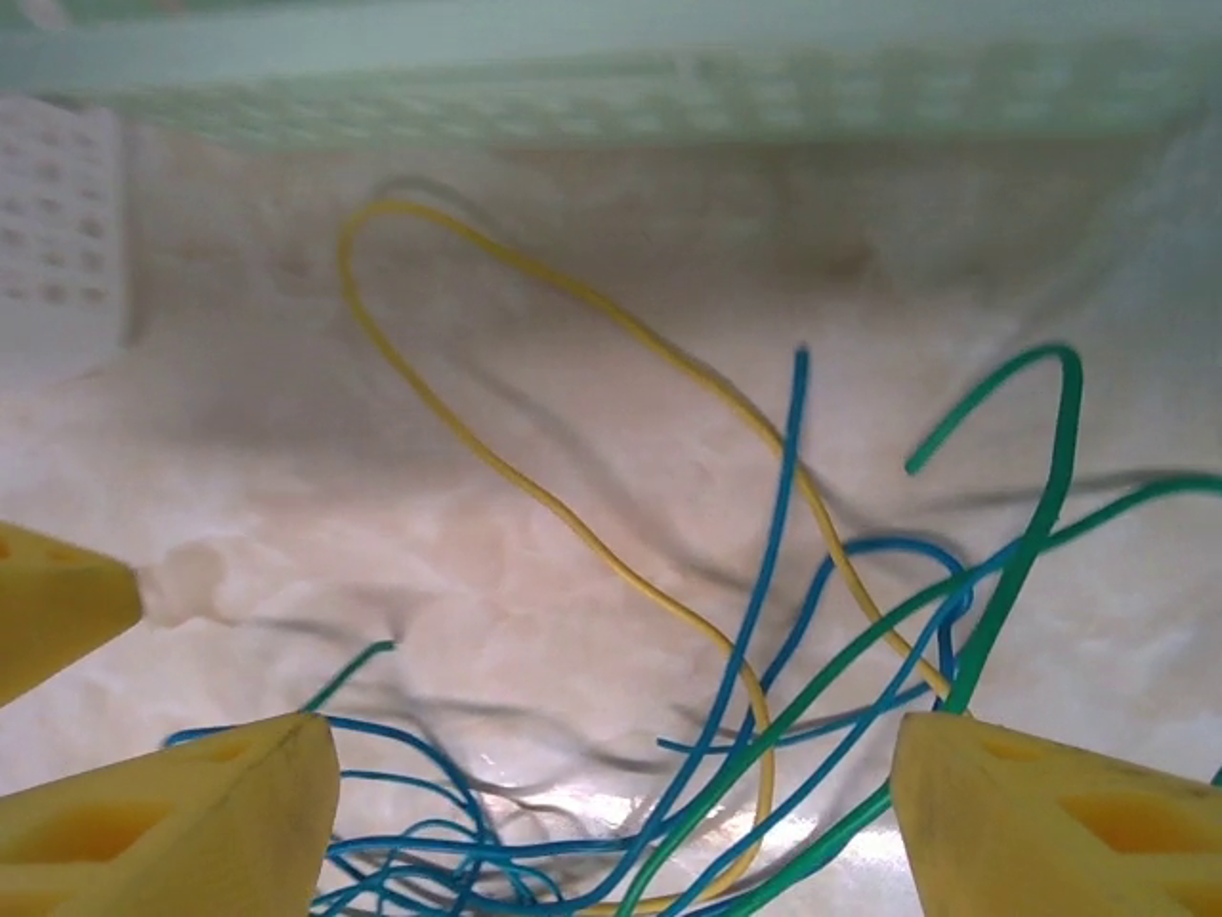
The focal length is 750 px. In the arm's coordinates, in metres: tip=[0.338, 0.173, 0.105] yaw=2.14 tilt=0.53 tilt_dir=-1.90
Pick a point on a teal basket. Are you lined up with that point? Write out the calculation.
Teal basket: pixel (277, 75)
Going straight down, the gripper lands at: (745, 596)
Error right in the image ≈ -0.061 m
Error up in the image ≈ 0.097 m
Image right, in the arm's axes = (cos(yaw), sin(yaw)) = (cos(2.14), sin(2.14)) = (-0.539, 0.842)
Image up, in the arm's axes = (-sin(yaw), cos(yaw)) = (-0.842, -0.539)
Move = error right × image right + error up × image up = -0.061 × (-0.539, 0.842) + 0.097 × (-0.842, -0.539) = (-0.049, -0.104) m
Target = tip + move = (0.338, 0.173) + (-0.049, -0.104) = (0.289, 0.069) m
Distance to move = √((-0.049)² + (-0.104)²) = 0.115 m
Lined up (within 0.02 m)? 0.115 ≥ 0.02, so no
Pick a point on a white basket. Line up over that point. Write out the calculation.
White basket: pixel (65, 316)
Going straight down, the gripper lands at: (745, 596)
Error right in the image ≈ -0.182 m
Error up in the image ≈ 0.072 m
Image right, in the arm's axes = (cos(yaw), sin(yaw)) = (cos(2.14), sin(2.14)) = (-0.539, 0.842)
Image up, in the arm's axes = (-sin(yaw), cos(yaw)) = (-0.842, -0.539)
Move = error right × image right + error up × image up = -0.182 × (-0.539, 0.842) + 0.072 × (-0.842, -0.539) = (0.037, -0.192) m
Target = tip + move = (0.338, 0.173) + (0.037, -0.192) = (0.375, -0.019) m
Distance to move = √(0.037² + (-0.192)²) = 0.196 m
Already lined up (within 0.02 m)? 0.196 ≥ 0.02, so no
